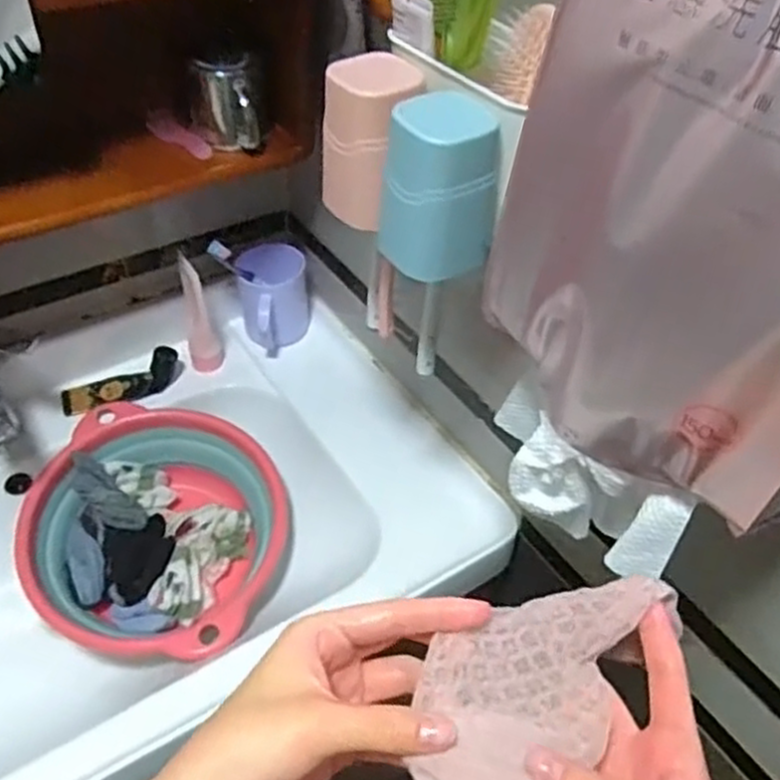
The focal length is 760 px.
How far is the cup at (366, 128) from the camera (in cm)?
50.4
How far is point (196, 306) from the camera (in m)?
0.869
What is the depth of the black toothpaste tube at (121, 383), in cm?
89.3
